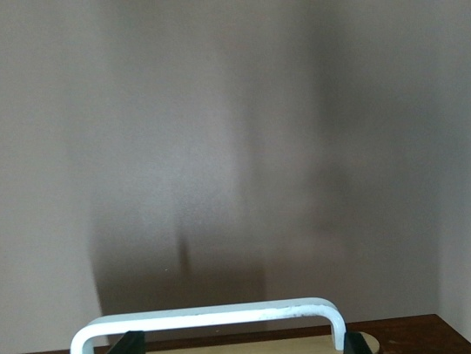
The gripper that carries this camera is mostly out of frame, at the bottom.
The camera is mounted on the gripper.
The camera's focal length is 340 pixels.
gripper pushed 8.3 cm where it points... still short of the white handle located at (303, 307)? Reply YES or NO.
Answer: NO
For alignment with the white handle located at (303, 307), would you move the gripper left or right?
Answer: right
